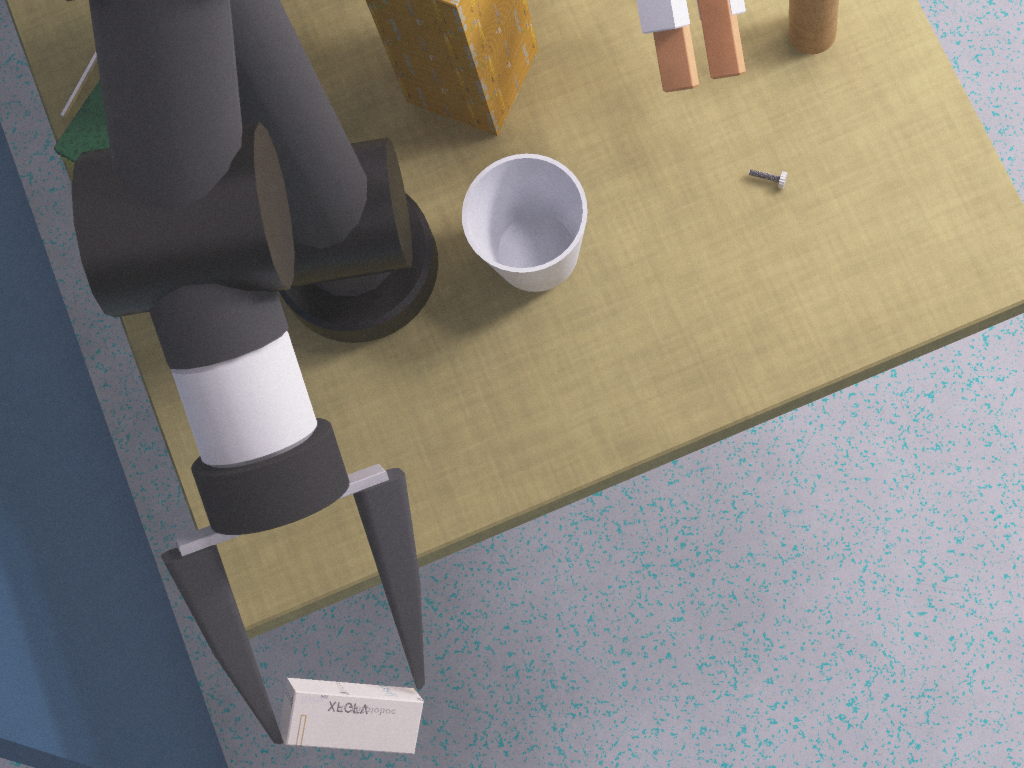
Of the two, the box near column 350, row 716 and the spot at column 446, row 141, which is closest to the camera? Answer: the box near column 350, row 716
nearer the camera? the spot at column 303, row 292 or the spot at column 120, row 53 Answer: the spot at column 120, row 53
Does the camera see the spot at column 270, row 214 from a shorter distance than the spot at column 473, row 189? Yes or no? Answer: yes
